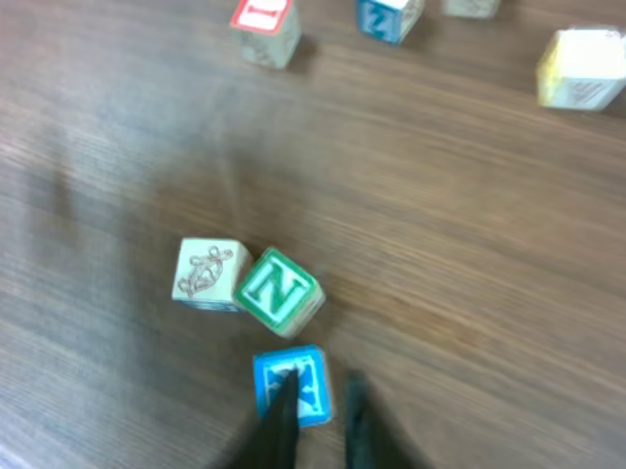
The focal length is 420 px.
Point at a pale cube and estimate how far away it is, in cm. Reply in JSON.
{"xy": [214, 259], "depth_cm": 20.4}
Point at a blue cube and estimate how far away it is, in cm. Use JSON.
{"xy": [304, 358], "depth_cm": 18.4}
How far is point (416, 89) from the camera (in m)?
0.257
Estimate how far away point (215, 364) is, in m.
0.218
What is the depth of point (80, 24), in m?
0.305
